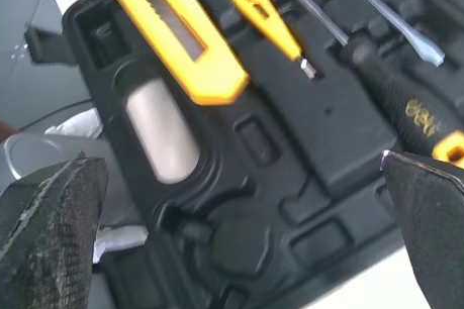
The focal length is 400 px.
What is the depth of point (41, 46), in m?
0.235
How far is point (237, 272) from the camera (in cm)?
17.8
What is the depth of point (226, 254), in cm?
18.2
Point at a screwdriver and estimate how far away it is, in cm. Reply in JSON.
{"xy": [428, 126], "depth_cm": 17.7}
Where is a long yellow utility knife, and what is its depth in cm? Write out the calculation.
Pixel: (253, 2)
Opposite edges: (249, 21), (271, 1)
Span in pixels = √((271 − 249)² + (21 − 1)²) = 30 px
Physical span ≈ 1.8 cm
Distance from the camera = focal length × physical span ÷ span in pixels = 400 × 1.8 ÷ 30 = 24.0 cm
